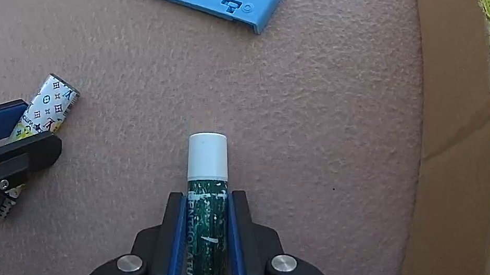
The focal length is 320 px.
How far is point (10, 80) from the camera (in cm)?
17.4
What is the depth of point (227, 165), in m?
0.13
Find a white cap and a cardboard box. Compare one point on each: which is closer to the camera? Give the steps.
White cap: at (209, 148), depth ≈ 12.4 cm
Cardboard box: at (463, 219), depth ≈ 6.7 cm
Compare the depths: 6.7 < 12.4
Answer: cardboard box
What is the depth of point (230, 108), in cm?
14.2
